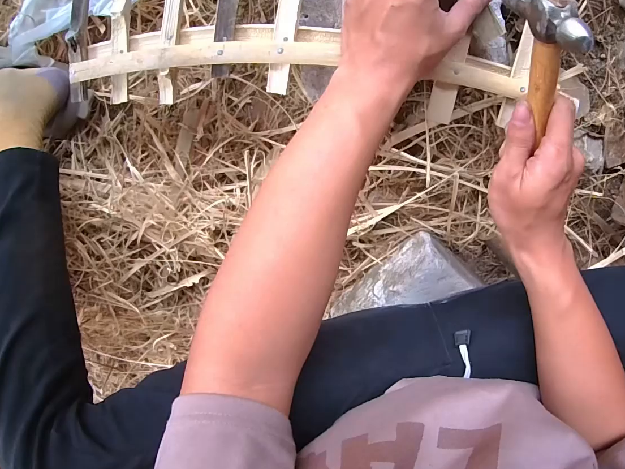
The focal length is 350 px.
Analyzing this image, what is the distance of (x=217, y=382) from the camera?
7.59 inches

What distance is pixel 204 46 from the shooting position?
0.27 m

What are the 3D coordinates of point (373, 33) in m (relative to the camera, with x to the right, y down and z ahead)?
(0.036, -0.147, 0.221)

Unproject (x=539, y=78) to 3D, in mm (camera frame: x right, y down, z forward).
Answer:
(134, -103, 168)

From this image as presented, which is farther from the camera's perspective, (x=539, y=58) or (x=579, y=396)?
(x=579, y=396)

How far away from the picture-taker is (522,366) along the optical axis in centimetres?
28.2

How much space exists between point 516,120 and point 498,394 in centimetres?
19.7

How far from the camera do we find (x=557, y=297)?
22.4 centimetres

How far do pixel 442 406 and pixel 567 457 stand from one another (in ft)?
0.31

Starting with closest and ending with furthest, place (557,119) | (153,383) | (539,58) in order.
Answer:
1. (539,58)
2. (557,119)
3. (153,383)

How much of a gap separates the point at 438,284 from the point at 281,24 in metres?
0.34

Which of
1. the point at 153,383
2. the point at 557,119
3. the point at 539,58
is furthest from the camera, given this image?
the point at 153,383

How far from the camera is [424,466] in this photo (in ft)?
0.56

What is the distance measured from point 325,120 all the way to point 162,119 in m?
0.27

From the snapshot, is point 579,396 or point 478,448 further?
point 579,396

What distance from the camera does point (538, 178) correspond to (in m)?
0.20

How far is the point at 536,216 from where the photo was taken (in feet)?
0.71

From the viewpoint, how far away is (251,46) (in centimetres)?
27.0

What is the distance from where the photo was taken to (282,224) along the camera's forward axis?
0.700ft

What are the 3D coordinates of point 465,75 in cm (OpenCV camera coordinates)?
(12.9, -14.8, 26.9)

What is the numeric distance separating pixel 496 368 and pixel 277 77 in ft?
1.14

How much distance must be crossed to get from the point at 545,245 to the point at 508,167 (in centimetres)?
7.3

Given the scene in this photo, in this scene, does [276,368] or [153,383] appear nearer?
[276,368]
